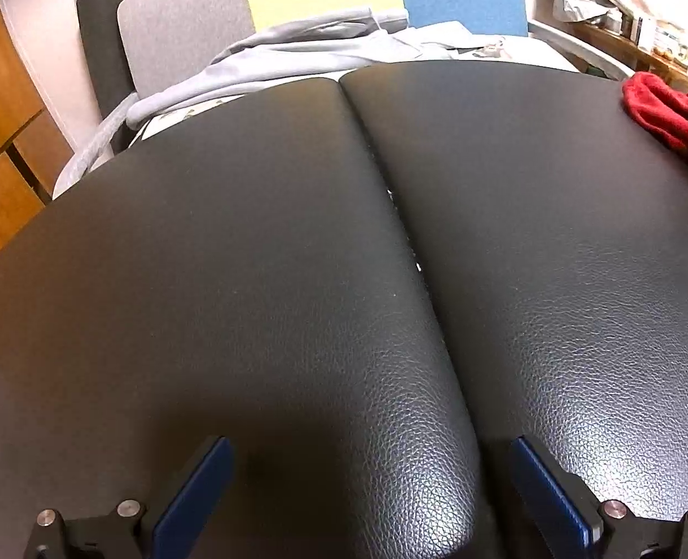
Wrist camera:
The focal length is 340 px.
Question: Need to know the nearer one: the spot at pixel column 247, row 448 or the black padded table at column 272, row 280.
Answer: That would be the spot at pixel column 247, row 448.

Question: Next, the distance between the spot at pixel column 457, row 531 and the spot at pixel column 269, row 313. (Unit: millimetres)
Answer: That's roughly 123 millimetres.

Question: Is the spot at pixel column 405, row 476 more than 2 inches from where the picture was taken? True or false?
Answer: true

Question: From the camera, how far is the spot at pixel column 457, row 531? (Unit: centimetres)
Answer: Around 8.7 centimetres.

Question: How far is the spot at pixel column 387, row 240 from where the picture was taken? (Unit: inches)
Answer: Maybe 6.9 inches.

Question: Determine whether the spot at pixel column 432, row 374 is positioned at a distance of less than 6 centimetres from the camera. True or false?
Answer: false

